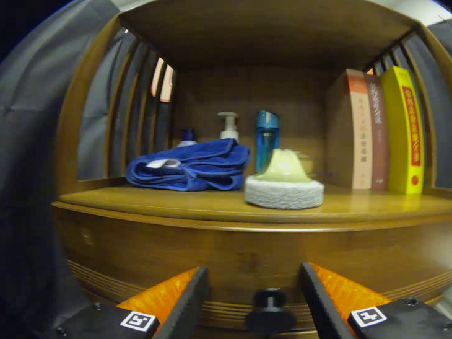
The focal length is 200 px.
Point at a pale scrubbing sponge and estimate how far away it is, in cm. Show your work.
Position in the image: (272, 194)
Edge pixels: (244, 190), (322, 196)
Size in the image = √((322 − 244)² + (196 − 190)²) = 78 px
True size ≈ 7.7 cm
Distance from the camera = focal length × true size ÷ size in the image = 200 × 7.7 ÷ 78 = 19.7 cm
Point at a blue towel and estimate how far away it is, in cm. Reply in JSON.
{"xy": [215, 160], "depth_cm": 29.1}
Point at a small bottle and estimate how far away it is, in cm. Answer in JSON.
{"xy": [187, 137], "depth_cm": 48.4}
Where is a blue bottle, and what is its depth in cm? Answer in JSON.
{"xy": [267, 132], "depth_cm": 45.4}
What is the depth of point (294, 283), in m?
0.15
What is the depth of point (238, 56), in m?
0.43
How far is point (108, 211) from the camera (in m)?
0.17
